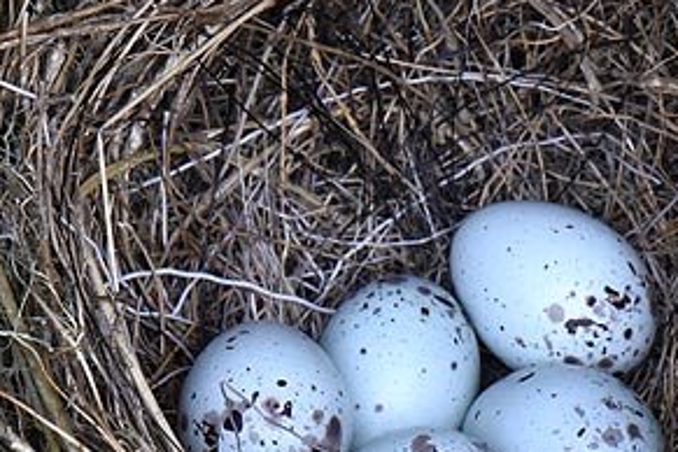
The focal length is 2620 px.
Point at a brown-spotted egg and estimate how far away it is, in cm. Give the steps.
Location: (551, 287)
Endpoints: (453, 236), (651, 339)
Size in pixels = sqrt((651 - 453)**2 + (339 - 236)**2) = 223 px
Physical size ~ 2.1 cm
Depth = focal length * physical size / size in pixels = 2620 * 2.1 / 223 = 24.7 cm
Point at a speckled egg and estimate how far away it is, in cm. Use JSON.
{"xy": [569, 446], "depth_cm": 23.5}
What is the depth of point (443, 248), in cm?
25.9
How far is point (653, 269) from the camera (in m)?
0.256
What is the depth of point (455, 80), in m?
0.253
